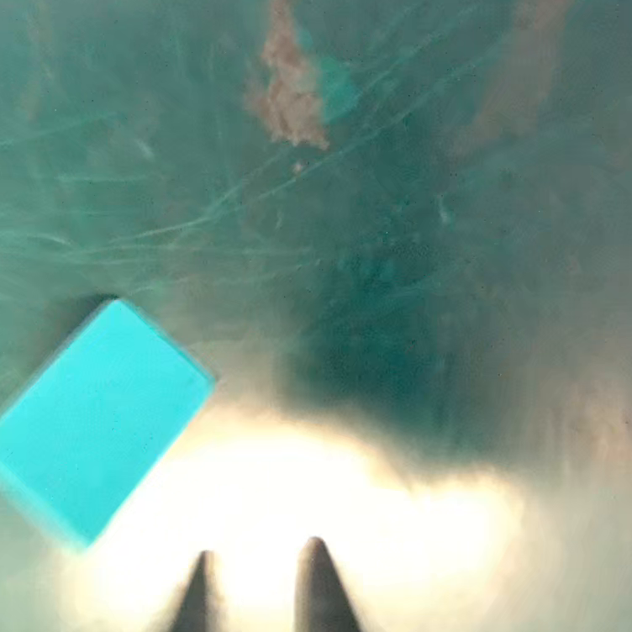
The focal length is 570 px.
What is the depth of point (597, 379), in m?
0.105
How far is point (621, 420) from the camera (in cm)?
10.5
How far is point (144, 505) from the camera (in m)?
0.134
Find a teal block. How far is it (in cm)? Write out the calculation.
Pixel: (82, 434)
Edge pixels: (38, 374), (148, 471)
Apparent size = √((148 − 38)² + (471 − 374)²) = 147 px
Real size ≈ 2.9 cm
Depth = focal length × real size ÷ apparent size = 570 × 2.9 ÷ 147 = 11.2 cm
